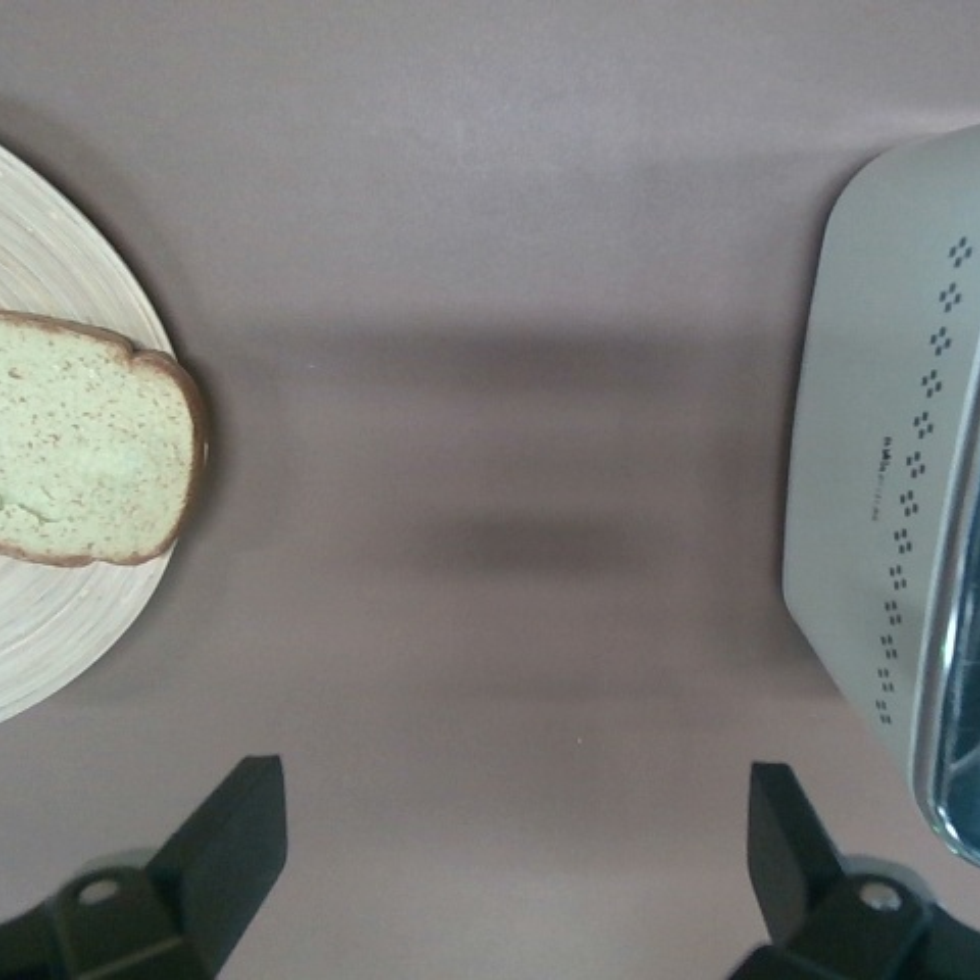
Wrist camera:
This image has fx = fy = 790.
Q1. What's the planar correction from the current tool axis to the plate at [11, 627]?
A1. The sideways and vertical offset from the gripper's axis to the plate at [11, 627] is 27 centimeters left and 3 centimeters down.

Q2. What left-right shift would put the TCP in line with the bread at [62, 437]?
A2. The lateral shift required before the jaws line up with the bread at [62, 437] is 22 centimeters left.

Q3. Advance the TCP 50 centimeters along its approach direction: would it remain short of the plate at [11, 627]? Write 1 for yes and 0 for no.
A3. 0

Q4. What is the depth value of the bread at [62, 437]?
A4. The bread at [62, 437] has a depth from the camera of 35 centimeters.

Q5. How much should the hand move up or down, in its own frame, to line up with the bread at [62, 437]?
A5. In the gripper's frame, the bread at [62, 437] sits relative to its pointing line, up or down, at 6 centimeters up.

